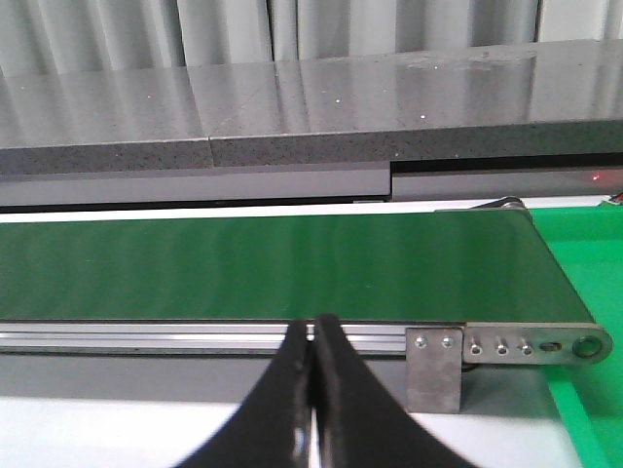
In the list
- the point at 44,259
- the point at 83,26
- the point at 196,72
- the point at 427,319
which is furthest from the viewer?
the point at 83,26

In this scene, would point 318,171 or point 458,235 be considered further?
point 318,171

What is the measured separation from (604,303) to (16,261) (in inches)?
19.14

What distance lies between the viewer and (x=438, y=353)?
29.4 cm

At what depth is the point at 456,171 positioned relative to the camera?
595 millimetres

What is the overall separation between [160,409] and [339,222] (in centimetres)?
19.9

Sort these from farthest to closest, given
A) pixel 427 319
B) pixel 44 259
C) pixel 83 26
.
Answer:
pixel 83 26 → pixel 44 259 → pixel 427 319

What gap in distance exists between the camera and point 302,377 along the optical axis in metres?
0.085

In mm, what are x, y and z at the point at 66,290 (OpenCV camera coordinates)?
(-178, 49, 356)

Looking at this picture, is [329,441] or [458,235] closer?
[329,441]

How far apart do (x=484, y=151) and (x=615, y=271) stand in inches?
7.47

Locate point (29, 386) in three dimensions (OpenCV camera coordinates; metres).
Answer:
(-0.213, 0.125, 0.370)

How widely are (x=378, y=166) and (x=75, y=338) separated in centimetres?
38.9

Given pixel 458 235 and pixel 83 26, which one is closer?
pixel 458 235

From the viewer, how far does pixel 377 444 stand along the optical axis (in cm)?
6.5

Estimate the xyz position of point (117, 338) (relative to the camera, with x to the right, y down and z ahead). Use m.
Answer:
(-0.127, 0.077, 0.321)

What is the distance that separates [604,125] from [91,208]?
25.34 inches

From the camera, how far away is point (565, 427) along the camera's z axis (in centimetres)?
29.9

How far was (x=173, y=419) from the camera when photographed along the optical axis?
0.331 metres

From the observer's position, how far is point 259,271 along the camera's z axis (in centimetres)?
35.7

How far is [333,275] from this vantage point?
1.129 feet

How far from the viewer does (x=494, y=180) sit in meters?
0.589

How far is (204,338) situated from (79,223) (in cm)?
22.1
